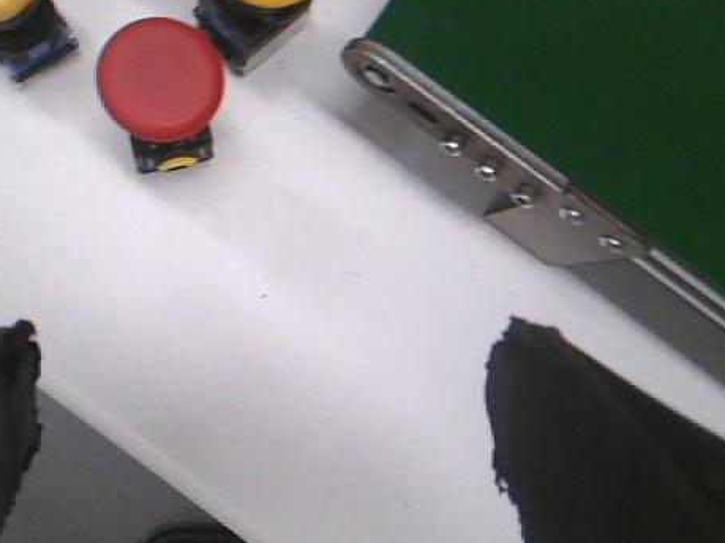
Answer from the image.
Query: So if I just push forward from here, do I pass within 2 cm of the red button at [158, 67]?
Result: Nope
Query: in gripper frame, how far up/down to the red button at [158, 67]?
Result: Up by 2.8 cm
